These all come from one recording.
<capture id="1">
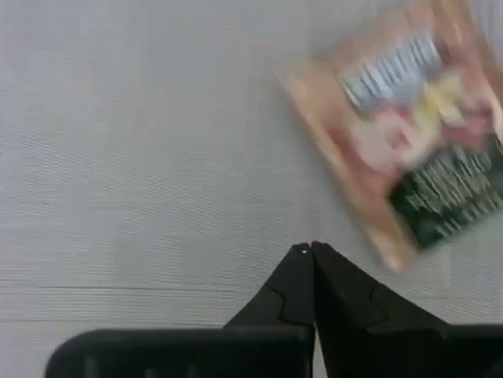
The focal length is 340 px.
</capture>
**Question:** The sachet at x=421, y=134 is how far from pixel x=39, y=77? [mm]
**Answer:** 137 mm

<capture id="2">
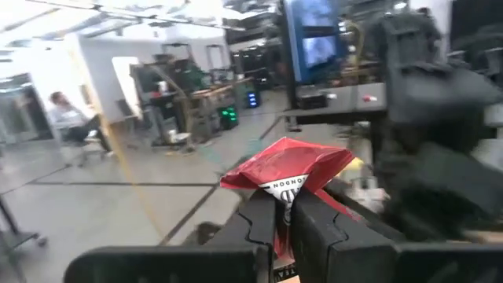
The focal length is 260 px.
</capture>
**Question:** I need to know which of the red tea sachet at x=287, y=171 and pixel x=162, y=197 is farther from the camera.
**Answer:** pixel x=162, y=197

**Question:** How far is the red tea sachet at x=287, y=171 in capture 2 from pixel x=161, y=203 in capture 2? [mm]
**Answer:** 2818 mm

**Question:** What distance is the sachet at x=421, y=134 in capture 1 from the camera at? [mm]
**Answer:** 112 mm

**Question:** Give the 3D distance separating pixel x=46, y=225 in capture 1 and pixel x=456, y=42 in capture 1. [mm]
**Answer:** 158 mm

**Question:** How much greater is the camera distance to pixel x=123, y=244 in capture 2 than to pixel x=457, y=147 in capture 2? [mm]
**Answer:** 1847 mm

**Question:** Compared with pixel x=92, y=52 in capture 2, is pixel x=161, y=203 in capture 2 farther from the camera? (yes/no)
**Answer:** no

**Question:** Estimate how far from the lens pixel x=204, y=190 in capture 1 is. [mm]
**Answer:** 121 mm

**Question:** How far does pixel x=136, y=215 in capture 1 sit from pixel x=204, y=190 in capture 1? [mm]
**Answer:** 26 mm

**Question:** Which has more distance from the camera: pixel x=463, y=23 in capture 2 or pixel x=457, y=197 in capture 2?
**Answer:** pixel x=463, y=23 in capture 2

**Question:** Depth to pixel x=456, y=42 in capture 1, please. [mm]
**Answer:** 111 mm

